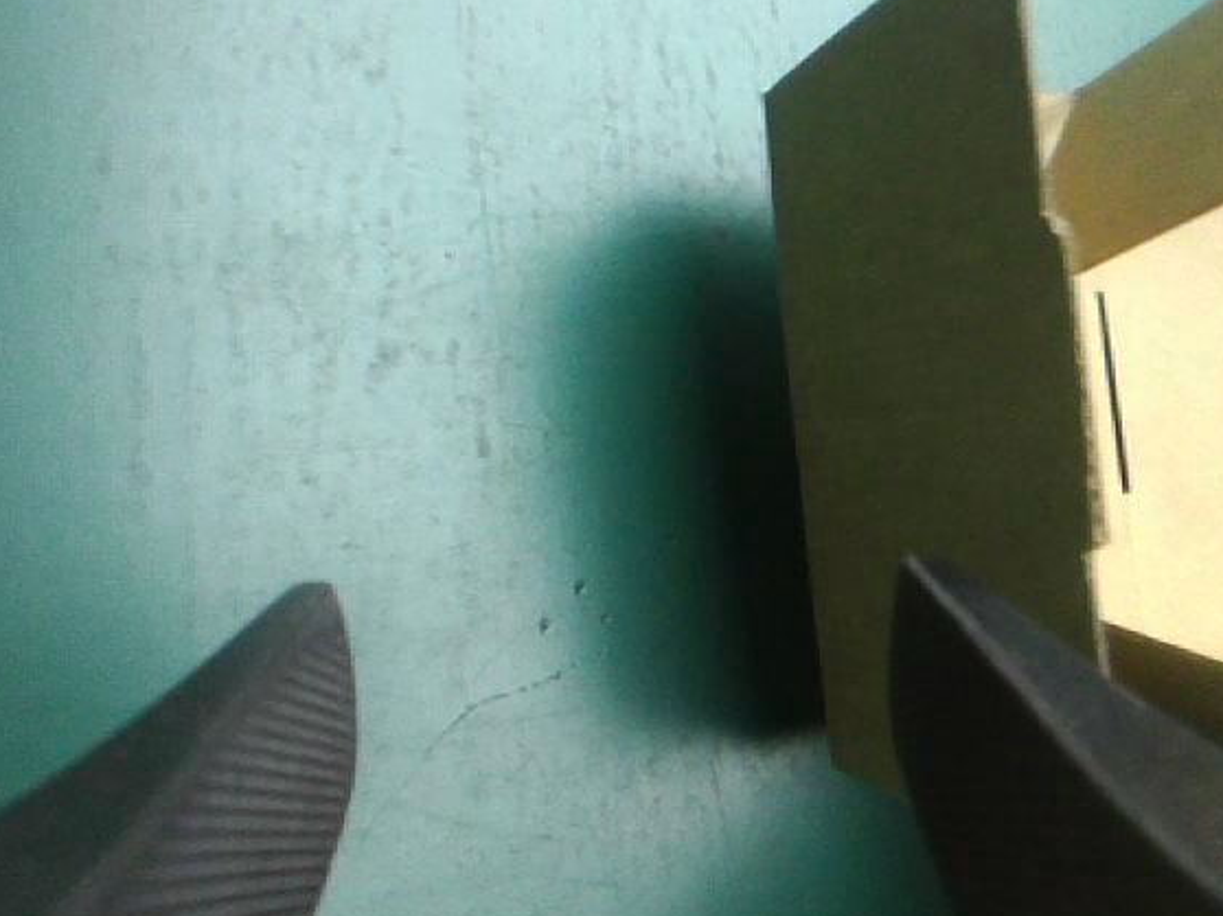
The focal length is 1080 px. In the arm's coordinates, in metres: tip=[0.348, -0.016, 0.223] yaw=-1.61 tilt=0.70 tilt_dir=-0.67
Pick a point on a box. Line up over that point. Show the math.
Box: at (1053, 299)
Spot straight below the gripper: (342, 620)
Offset right in the picture ≈ 0.092 m
Offset up in the picture ≈ 0.052 m
Picture right, in the arm's axes = (cos(yaw), sin(yaw)) = (cos(-1.61), sin(-1.61)) = (-0.039, -0.999)
Picture up, in the arm's axes = (-sin(yaw), cos(yaw)) = (0.999, -0.039)
Move = offset right · picture right + offset up · picture up = 0.092 · (-0.039, -0.999) + 0.052 · (0.999, -0.039) = (0.048, -0.094) m
New position = tip + move = (0.348, -0.016) + (0.048, -0.094) = (0.396, -0.110) m
Distance to move = √(0.048² + (-0.094)²) = 0.106 m
Already lined up (within 0.02 m)? 0.106 ≥ 0.02, so no
